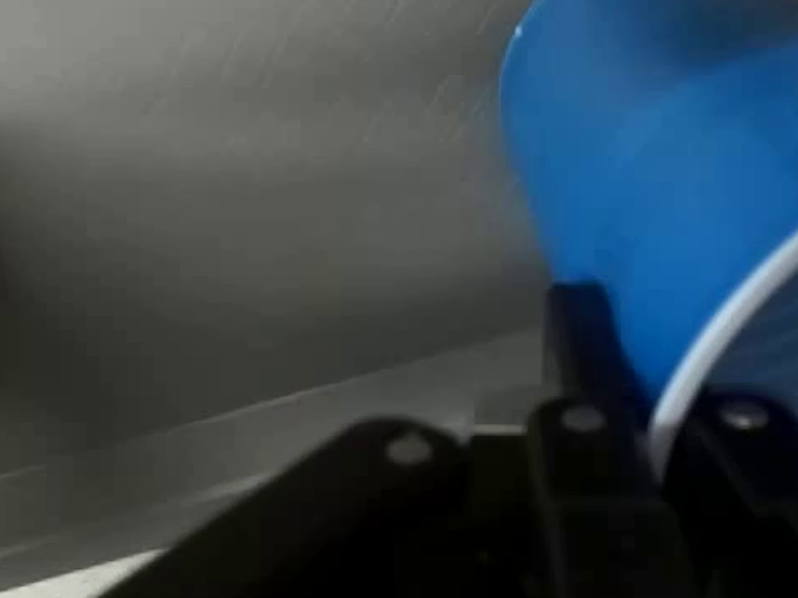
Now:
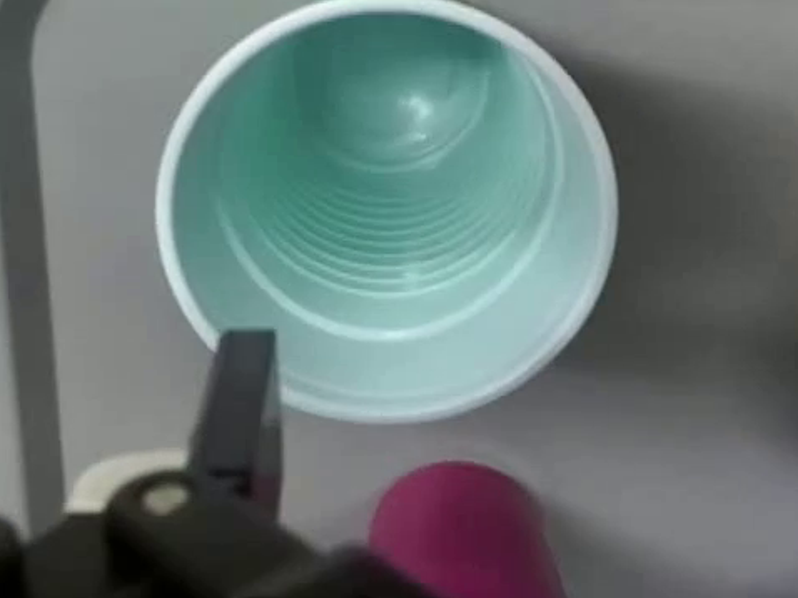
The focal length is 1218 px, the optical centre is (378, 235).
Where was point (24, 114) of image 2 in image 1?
out of view
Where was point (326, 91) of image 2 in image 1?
out of view
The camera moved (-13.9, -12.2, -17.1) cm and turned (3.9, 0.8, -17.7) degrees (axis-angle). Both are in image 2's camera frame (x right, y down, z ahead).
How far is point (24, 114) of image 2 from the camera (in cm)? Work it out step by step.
In image 1: out of view, so can't triangulate
Depth by eye ≈ 35.7 cm
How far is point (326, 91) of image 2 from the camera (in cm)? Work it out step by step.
In image 1: out of view, so can't triangulate
Depth by eye ≈ 35.3 cm
